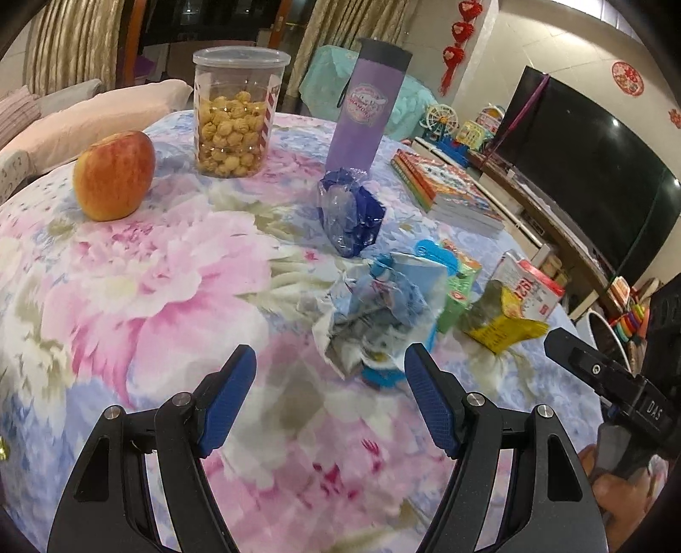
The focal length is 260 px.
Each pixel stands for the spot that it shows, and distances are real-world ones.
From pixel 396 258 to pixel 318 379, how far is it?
0.084 meters

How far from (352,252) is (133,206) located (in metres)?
0.210

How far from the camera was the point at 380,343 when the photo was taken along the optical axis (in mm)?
135

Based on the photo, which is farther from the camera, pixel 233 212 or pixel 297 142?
pixel 297 142

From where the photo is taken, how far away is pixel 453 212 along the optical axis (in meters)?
0.328

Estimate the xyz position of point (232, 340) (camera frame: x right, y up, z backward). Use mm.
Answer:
(-57, -36, -147)

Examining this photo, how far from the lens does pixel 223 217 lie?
22.4 cm

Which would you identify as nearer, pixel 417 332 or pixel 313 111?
pixel 417 332

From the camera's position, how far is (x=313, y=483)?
0.347ft

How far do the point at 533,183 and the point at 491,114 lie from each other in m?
0.650

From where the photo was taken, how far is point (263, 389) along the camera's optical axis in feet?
0.441

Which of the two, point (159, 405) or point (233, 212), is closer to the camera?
point (159, 405)

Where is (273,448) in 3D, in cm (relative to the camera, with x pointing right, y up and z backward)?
(-2.8, -8.8, -11.4)

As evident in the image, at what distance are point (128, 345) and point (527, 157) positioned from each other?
1.761m

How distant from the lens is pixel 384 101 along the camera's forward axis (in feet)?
0.840

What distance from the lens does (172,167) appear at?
0.863ft

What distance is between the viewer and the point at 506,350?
7.66 inches

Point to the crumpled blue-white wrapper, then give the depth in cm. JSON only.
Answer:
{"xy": [375, 314], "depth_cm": 13.6}
